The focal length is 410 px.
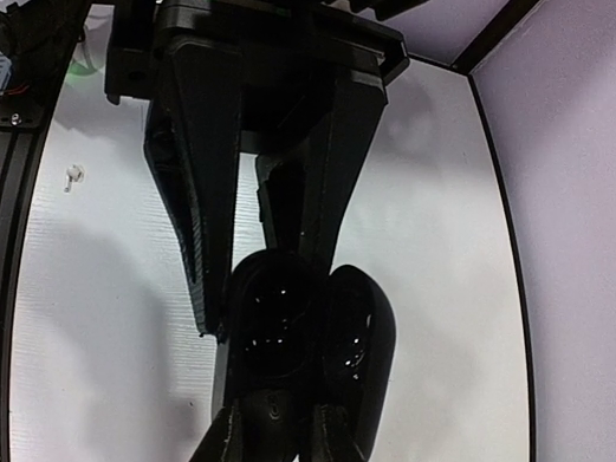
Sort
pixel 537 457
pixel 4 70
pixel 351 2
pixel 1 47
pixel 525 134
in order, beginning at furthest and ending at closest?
pixel 525 134 → pixel 537 457 → pixel 4 70 → pixel 1 47 → pixel 351 2

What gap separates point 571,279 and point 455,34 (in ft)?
1.635

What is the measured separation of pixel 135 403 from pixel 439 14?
76.8cm

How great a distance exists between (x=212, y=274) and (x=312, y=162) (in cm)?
4.4

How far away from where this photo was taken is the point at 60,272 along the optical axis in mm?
383

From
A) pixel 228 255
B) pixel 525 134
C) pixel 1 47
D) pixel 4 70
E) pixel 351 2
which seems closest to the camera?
pixel 351 2

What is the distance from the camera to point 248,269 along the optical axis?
100 mm

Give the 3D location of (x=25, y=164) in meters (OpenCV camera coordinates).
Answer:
(-0.340, -0.079, 0.401)

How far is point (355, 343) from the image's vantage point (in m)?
0.095

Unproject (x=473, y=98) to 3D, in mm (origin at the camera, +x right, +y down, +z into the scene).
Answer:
(330, -257, 726)

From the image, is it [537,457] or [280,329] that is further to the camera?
[537,457]

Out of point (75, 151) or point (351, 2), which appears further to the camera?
point (75, 151)

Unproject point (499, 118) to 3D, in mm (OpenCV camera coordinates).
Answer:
(372, -212, 703)

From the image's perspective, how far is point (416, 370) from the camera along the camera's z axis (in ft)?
1.618

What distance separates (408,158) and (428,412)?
0.369 meters

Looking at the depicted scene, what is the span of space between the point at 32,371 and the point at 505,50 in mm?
907

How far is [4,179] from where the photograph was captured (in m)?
0.386

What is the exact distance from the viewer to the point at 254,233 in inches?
18.86

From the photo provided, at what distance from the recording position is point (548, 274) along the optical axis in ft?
1.903

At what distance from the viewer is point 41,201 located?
0.397 meters

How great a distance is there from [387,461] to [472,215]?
38.9cm

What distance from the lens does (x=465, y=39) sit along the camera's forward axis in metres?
0.711

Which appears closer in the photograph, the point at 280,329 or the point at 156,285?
the point at 280,329
